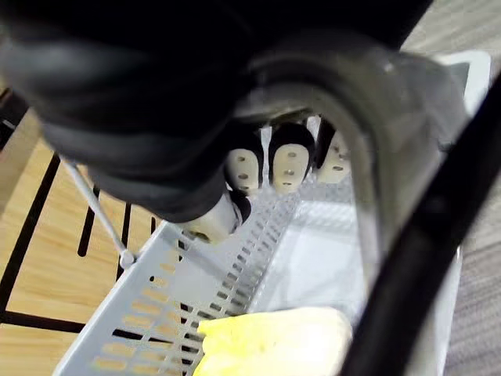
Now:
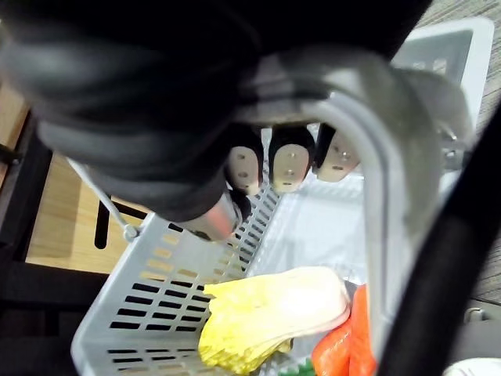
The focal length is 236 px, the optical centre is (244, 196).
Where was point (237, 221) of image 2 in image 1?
on the gripper
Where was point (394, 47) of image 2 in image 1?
on the gripper
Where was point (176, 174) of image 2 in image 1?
on the gripper
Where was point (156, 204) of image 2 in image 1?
on the gripper
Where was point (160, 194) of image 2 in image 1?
on the gripper
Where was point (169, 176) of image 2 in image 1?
on the gripper
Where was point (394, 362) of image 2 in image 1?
on the gripper
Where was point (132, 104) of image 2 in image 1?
on the gripper
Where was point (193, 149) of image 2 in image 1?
on the gripper
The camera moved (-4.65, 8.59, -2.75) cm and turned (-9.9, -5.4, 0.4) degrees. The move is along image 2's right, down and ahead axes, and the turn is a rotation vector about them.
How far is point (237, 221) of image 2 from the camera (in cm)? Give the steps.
Match in image 1: it moves with the camera, so can't triangulate
Depth ≈ 10.8 cm
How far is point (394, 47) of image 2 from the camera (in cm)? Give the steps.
Match in image 1: it moves with the camera, so can't triangulate
Depth ≈ 5.6 cm
